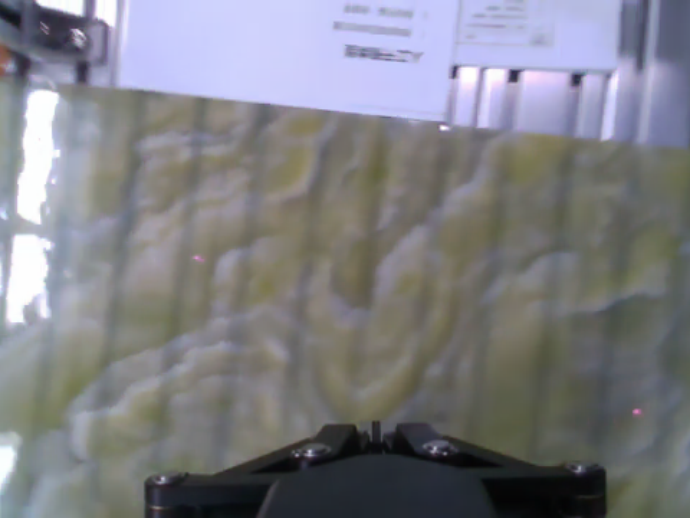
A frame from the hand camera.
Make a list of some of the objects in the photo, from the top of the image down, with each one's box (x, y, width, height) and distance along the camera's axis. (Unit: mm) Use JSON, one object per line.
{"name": "white cardboard box", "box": [118, 0, 341, 121], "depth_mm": 413}
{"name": "white cardboard box", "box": [456, 0, 165, 72], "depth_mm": 412}

